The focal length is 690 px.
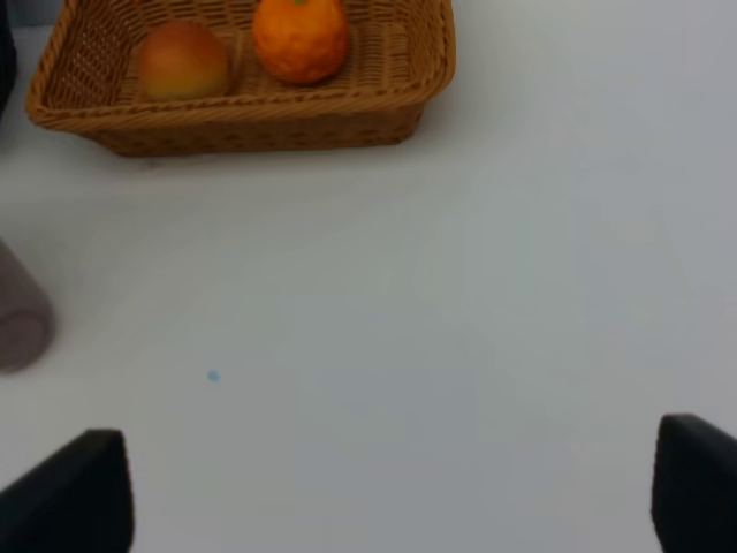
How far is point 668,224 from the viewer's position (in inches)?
17.94

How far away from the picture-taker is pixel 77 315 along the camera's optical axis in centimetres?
45.2

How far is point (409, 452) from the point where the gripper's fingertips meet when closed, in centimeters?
27.1

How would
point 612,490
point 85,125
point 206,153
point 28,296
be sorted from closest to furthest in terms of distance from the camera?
point 612,490, point 28,296, point 85,125, point 206,153

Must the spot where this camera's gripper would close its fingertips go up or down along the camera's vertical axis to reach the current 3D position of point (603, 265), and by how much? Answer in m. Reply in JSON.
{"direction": "up", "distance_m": 0.040}

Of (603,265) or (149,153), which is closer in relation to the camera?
(603,265)

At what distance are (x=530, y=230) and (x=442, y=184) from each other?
71mm

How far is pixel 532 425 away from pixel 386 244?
152 millimetres

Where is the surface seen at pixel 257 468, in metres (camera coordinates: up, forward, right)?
(-0.103, 0.385, -0.060)

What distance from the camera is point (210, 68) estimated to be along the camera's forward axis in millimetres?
513

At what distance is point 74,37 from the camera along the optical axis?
0.525 meters

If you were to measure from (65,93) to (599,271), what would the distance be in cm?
39.2

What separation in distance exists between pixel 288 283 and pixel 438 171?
138mm

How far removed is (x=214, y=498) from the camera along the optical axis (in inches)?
14.85

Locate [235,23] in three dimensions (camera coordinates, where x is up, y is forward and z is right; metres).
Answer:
(0.217, 0.591, -0.110)

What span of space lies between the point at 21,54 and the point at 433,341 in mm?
458

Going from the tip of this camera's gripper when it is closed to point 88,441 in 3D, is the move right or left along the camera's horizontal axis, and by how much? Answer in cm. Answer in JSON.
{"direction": "left", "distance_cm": 4.8}

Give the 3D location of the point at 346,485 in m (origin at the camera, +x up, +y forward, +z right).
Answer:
(-0.110, 0.375, -0.011)

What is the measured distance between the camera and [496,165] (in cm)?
49.6

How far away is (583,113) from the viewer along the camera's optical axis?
20.37 inches

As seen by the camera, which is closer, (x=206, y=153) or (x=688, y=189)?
(x=688, y=189)

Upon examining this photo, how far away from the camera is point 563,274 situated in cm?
44.0

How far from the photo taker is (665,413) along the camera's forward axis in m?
0.384

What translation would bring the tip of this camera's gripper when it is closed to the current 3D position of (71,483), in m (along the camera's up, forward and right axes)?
(0.002, -0.020, -0.046)

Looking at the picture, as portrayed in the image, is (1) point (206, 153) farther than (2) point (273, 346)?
Yes

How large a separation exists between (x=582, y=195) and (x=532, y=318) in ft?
0.348

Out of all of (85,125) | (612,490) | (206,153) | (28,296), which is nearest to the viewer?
(612,490)
